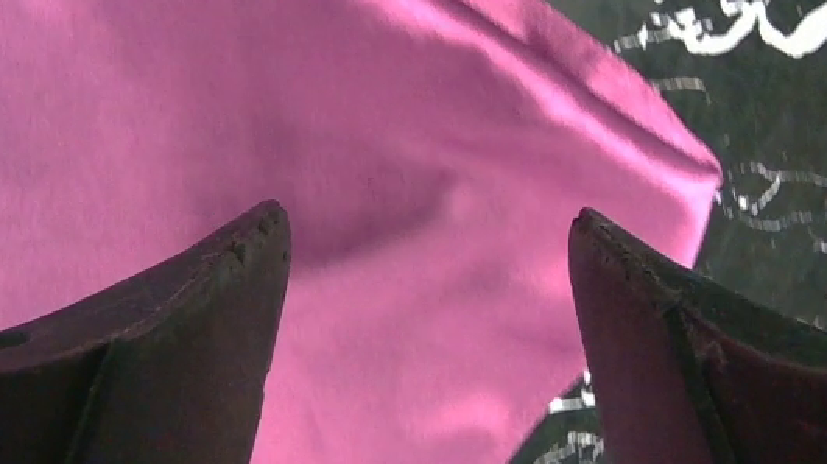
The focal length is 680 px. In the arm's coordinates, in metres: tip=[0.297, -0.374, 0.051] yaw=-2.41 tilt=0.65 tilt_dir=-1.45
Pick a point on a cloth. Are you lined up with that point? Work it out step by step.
Cloth: pixel (139, 30)
Where the gripper would land, going straight down: (383, 168)
Error right in the image ≈ -0.053 m
Error up in the image ≈ 0.040 m
Image right, in the arm's axes = (cos(yaw), sin(yaw)) = (cos(-2.41), sin(-2.41)) = (-0.744, -0.668)
Image up, in the arm's axes = (-sin(yaw), cos(yaw)) = (0.668, -0.744)
Move = error right × image right + error up × image up = -0.053 × (-0.744, -0.668) + 0.040 × (0.668, -0.744) = (0.066, 0.006) m
Target = tip + move = (0.297, -0.374) + (0.066, 0.006) = (0.363, -0.368) m
Distance to move = √(0.066² + 0.006²) = 0.066 m
Lined up (within 0.02 m)? 0.066 ≥ 0.02, so no
